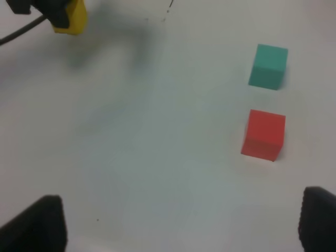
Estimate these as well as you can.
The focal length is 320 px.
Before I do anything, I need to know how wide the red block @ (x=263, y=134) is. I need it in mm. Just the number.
40
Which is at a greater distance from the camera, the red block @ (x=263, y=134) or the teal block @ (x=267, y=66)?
teal block
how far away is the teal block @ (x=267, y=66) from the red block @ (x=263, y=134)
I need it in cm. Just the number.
10.6
